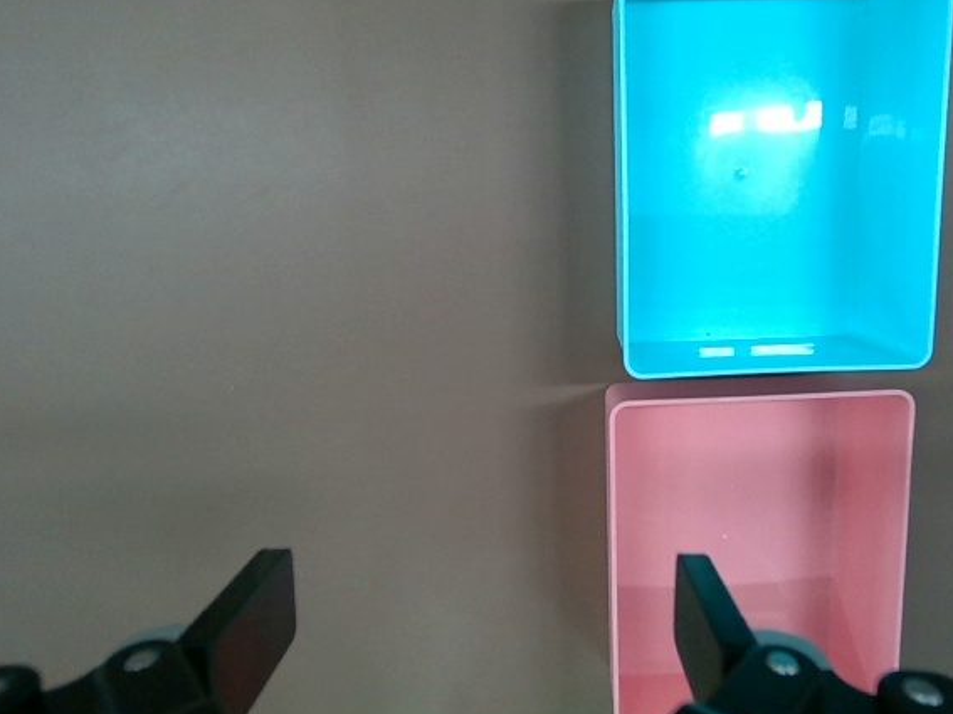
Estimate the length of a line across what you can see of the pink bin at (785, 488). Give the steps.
Physical size ≈ 25.2 cm
Edge pixels: (610, 558), (903, 558)
Size in pixels = 903 − 610 = 293 px
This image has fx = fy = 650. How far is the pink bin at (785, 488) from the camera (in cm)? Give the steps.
Distance from the camera = focal length × physical size ÷ size in pixels = 650 × 25.2 ÷ 293 = 55.9 cm
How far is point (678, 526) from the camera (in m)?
0.619
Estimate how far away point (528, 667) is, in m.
0.638
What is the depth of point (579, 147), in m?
0.568
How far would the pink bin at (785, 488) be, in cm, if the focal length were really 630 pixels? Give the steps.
Distance from the camera = focal length × physical size ÷ size in pixels = 630 × 25.2 ÷ 293 = 54.2 cm
